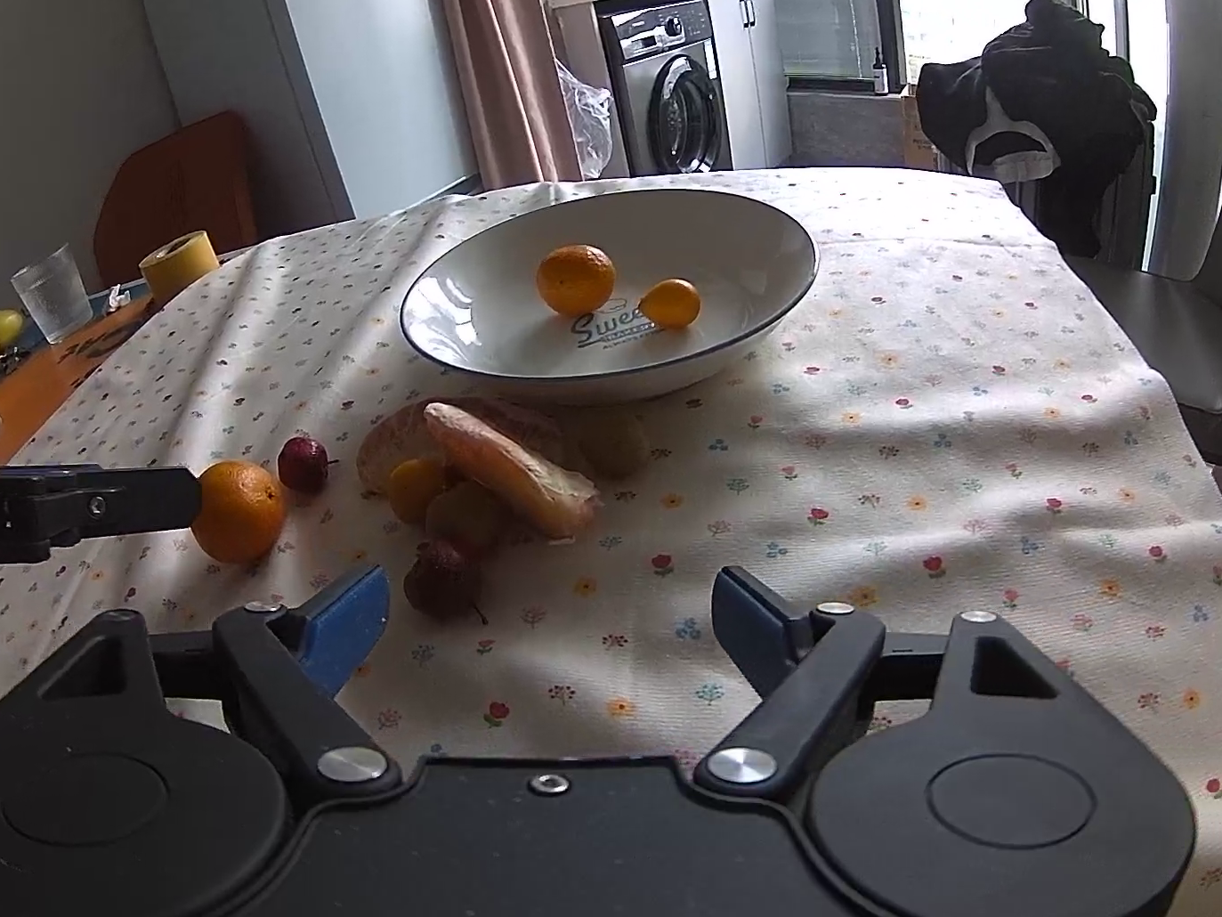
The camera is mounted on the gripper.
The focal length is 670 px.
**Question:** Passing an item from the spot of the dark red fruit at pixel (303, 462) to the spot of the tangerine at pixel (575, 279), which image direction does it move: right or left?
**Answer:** Right.

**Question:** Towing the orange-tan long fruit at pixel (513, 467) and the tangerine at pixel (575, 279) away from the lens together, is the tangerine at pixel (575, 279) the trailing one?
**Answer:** No.

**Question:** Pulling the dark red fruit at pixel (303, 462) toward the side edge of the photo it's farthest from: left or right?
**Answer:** Right.

